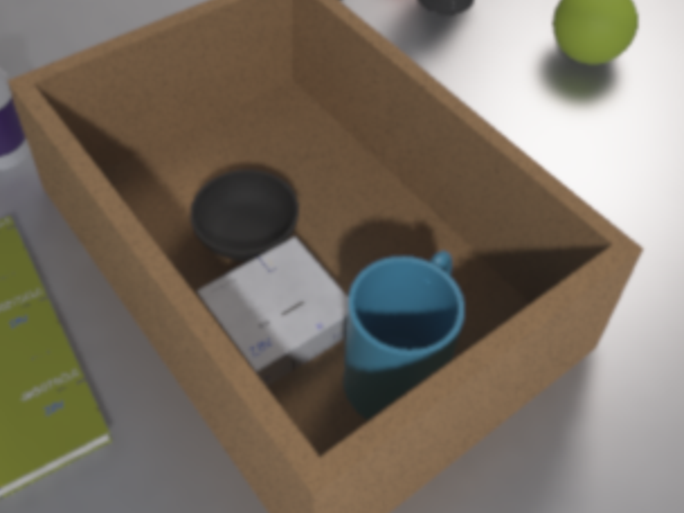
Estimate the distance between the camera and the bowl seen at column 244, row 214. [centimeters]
69.6 centimetres
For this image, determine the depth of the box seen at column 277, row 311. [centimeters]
61.3 centimetres
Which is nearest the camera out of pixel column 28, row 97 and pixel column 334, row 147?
pixel column 28, row 97
